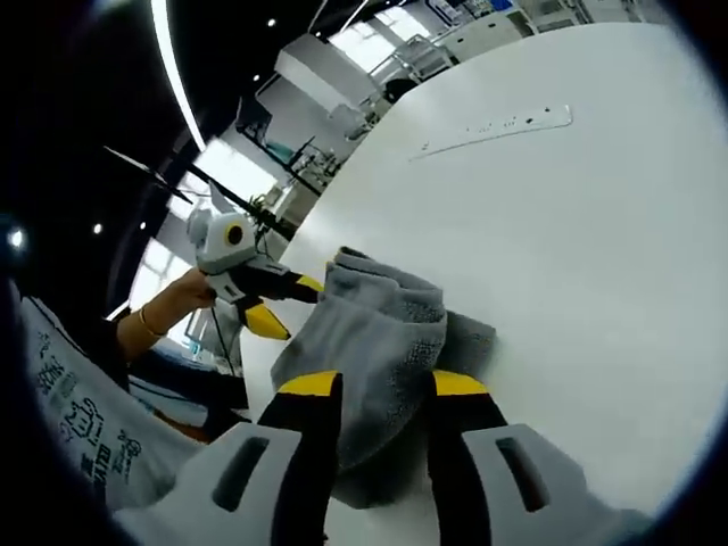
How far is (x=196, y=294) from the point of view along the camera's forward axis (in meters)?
0.262

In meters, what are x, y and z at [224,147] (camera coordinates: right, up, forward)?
(-3.013, 2.338, 3.635)

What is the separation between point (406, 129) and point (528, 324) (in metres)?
0.567

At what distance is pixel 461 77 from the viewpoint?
501 mm

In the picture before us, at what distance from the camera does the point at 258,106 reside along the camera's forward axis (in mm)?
1333

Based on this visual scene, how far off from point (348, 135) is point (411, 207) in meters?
3.239

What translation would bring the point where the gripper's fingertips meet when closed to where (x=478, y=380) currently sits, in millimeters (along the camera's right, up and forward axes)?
(58, -23, 12)

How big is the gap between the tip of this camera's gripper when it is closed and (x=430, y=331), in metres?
0.032

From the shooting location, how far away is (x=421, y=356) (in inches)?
4.37

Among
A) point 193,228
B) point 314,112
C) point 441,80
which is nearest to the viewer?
point 193,228

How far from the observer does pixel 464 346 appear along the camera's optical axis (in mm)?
146

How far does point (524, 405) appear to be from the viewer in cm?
10.7

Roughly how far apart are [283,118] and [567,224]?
524.1 cm

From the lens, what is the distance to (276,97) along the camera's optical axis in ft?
12.394

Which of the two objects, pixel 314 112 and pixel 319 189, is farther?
pixel 314 112

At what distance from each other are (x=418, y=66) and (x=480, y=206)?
2.835 meters

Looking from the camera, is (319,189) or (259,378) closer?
(259,378)

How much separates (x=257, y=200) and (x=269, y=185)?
1601 millimetres

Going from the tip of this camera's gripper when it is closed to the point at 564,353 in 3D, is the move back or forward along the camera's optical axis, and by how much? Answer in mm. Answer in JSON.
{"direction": "back", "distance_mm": 23}

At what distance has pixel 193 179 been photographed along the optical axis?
132.79 inches

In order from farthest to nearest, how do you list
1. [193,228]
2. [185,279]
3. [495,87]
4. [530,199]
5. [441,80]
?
[441,80]
[495,87]
[185,279]
[193,228]
[530,199]

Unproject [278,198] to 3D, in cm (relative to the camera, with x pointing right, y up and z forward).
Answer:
(-126.7, 85.9, 282.6)

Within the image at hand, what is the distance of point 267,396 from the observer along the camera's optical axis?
0.340 meters

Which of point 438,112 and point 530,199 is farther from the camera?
point 438,112

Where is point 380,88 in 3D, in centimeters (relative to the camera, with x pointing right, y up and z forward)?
(4.5, 212.8, 231.6)

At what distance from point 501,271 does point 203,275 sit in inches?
13.64

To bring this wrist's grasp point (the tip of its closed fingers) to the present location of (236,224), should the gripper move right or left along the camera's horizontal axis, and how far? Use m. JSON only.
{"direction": "left", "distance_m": 0.182}
